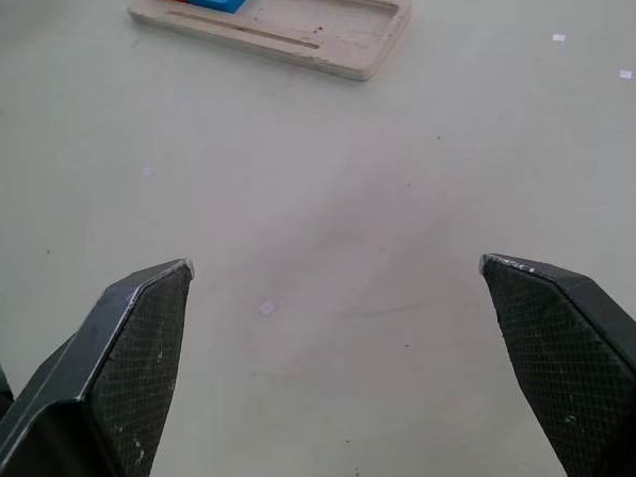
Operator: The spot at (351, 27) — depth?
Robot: roughly 23.2 cm
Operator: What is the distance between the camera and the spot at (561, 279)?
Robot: roughly 7.6 cm
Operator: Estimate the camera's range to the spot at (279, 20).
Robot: roughly 24.3 cm
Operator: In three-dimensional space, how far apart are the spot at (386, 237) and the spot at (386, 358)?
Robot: roughly 4.9 cm
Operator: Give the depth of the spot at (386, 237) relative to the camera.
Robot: roughly 16.9 cm
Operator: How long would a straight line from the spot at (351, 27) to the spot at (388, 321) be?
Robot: roughly 16.7 cm
